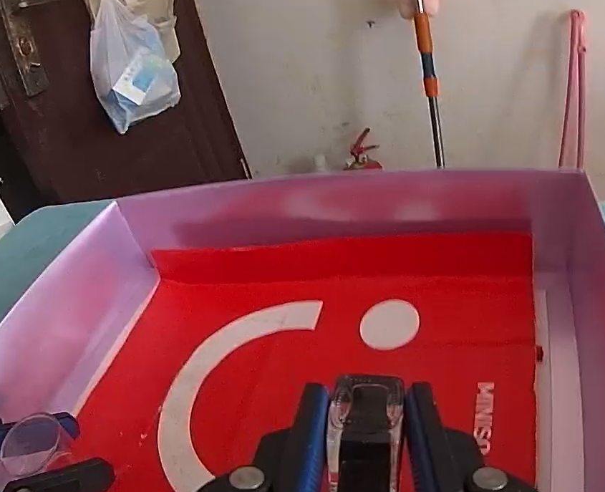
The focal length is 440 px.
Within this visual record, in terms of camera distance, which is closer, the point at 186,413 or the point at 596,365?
the point at 596,365

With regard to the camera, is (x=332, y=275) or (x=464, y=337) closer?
(x=464, y=337)

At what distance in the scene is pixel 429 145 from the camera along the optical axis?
3.939ft

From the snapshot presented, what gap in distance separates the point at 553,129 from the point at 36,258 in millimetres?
1169

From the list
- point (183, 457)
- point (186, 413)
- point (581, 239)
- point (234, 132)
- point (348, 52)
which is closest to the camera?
point (581, 239)

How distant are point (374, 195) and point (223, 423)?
0.468 ft

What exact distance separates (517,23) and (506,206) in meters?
0.945

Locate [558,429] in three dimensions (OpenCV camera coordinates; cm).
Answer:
(10.4, 7.5, 14.6)

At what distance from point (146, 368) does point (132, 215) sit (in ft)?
0.386

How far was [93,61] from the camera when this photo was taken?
2.505ft

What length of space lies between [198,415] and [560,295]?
20.0 cm

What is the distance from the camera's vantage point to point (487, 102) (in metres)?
1.045

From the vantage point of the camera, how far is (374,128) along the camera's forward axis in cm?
124.7

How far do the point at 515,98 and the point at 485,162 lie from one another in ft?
0.722

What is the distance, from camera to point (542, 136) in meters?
1.034

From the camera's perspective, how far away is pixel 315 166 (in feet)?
4.621

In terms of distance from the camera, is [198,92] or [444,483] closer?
[444,483]

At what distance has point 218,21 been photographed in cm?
120.6

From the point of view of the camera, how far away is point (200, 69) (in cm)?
125.1

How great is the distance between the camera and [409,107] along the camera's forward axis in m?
1.158

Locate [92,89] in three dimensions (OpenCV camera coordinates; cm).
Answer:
(-43.4, -32.2, 78.5)

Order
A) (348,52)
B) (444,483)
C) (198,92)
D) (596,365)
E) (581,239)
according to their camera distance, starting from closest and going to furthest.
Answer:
(444,483)
(596,365)
(581,239)
(348,52)
(198,92)

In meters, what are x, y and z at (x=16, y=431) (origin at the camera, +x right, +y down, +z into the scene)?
(-0.146, 0.086, 0.171)
